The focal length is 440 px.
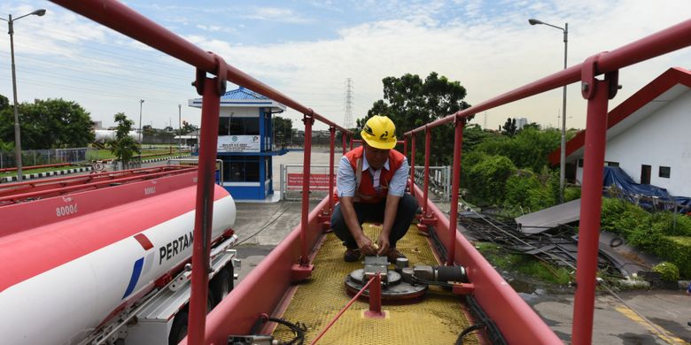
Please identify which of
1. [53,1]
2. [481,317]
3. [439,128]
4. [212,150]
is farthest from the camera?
[439,128]

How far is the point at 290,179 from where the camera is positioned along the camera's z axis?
2192 centimetres

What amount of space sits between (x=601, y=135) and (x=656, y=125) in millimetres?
15681

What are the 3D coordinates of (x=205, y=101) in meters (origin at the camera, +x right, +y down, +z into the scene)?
(-0.42, -0.22, 1.34)

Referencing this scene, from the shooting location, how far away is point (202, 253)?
1.36 meters

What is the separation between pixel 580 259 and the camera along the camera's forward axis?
1.33m

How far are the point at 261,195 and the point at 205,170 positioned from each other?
20482 mm

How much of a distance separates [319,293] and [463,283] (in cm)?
95

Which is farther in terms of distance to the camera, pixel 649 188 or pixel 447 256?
pixel 649 188

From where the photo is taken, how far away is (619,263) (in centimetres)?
1052

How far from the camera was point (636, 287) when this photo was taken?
9.70 metres

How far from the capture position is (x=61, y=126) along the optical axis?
118ft

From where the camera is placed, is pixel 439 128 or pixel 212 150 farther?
pixel 439 128

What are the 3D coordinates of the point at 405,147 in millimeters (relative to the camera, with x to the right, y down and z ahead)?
(922, -389, 6801)

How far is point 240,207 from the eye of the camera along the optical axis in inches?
786

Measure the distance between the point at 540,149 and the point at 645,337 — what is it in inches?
682

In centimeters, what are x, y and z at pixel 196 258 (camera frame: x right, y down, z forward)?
(-46, 27, 136)

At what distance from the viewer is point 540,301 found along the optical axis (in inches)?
352

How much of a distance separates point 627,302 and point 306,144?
8772 mm

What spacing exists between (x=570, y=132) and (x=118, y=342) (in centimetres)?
2797

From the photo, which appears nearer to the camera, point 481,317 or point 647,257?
point 481,317

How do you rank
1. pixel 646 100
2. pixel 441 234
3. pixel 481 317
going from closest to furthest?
pixel 481 317 < pixel 441 234 < pixel 646 100

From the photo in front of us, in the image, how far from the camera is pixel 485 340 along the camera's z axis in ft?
7.41
